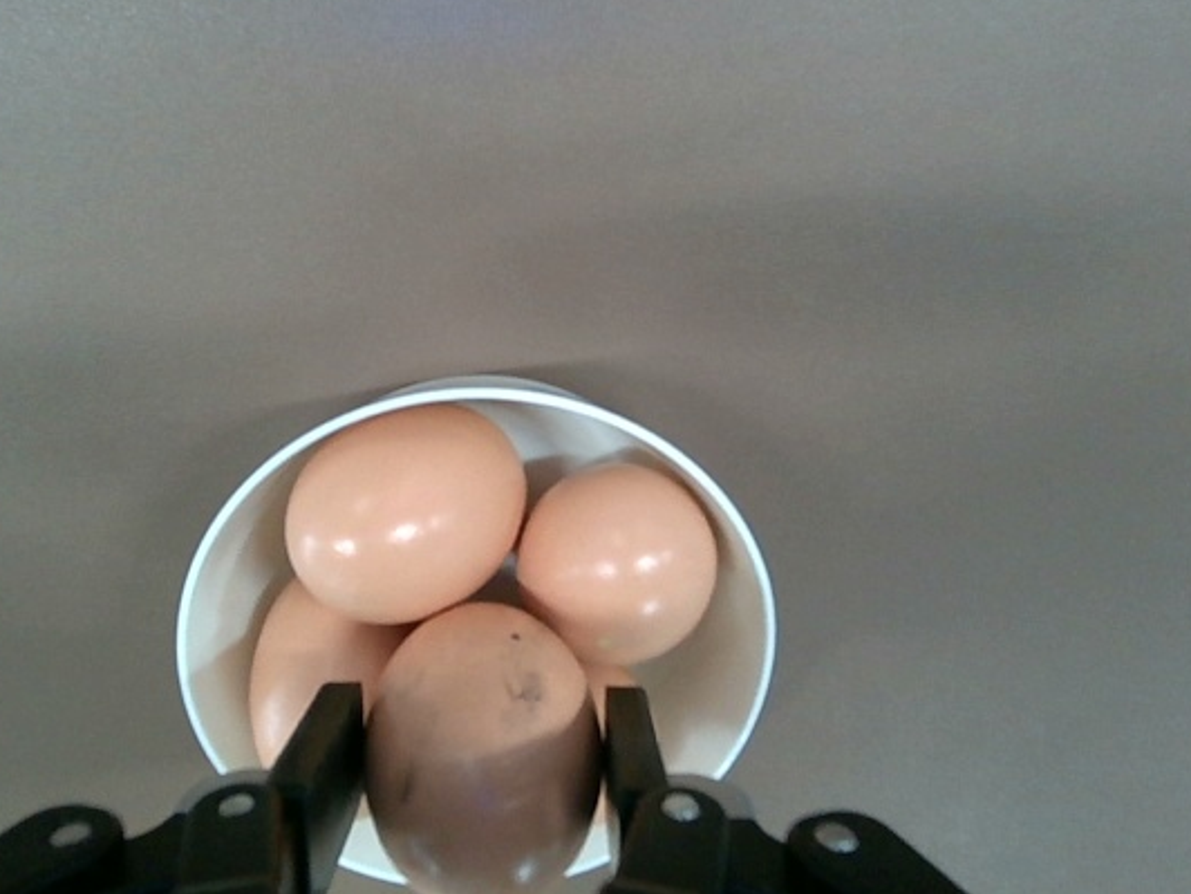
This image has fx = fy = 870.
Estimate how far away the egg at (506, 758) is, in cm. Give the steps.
Actual span ≈ 3.8 cm
Opposite edges: (368, 758), (596, 758)
Span in the image = 596 - 368 = 228 px
Distance from the camera = focal length · actual span / span in the image = 870 · 3.8 / 228 = 14.5 cm
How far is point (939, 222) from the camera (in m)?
0.194
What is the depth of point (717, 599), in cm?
19.0
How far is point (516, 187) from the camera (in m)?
0.186
